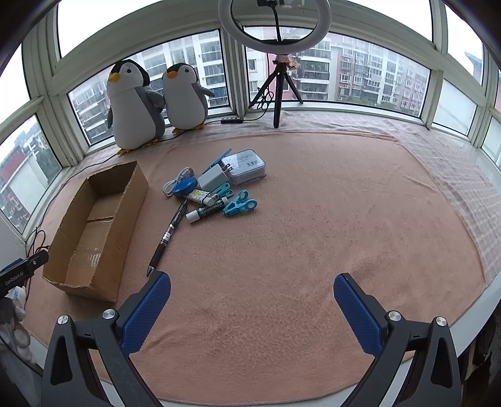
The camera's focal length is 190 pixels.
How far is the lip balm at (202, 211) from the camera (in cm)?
30.2
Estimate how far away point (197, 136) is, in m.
0.502
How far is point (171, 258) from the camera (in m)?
0.261
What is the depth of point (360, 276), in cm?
22.1
